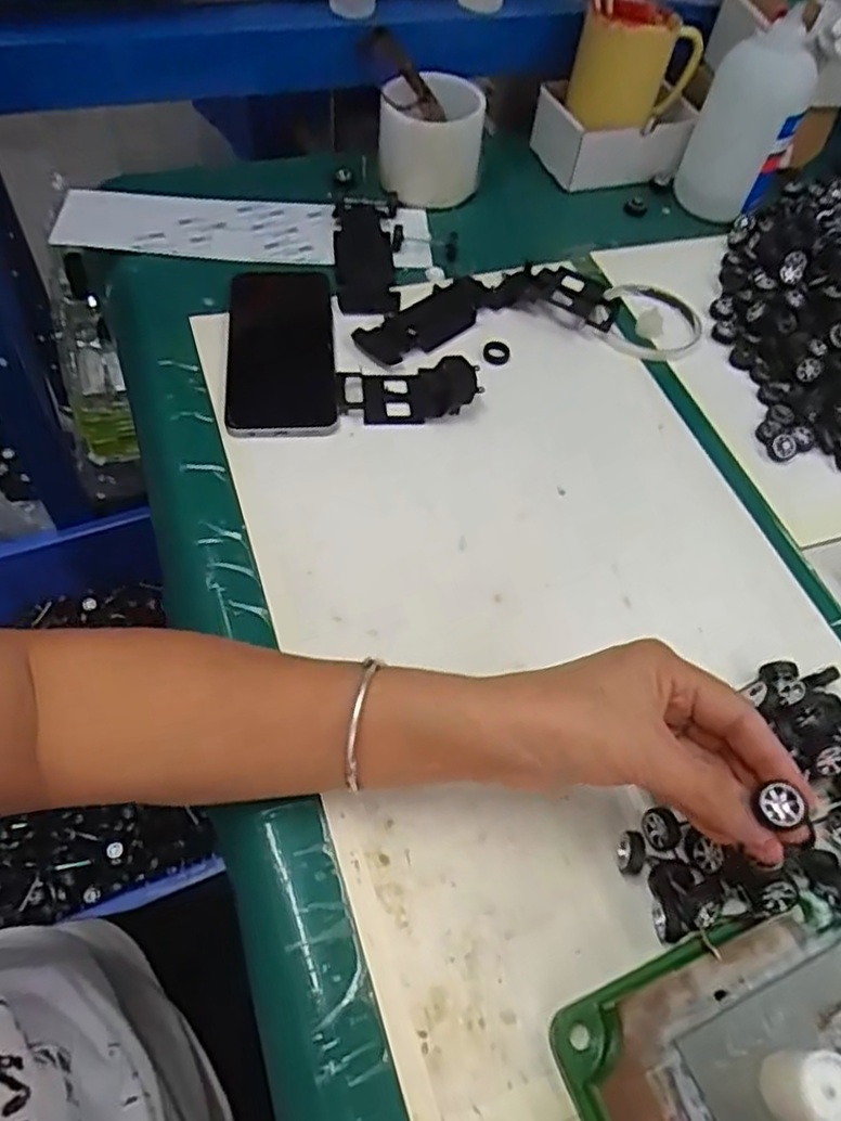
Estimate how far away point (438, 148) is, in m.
0.594
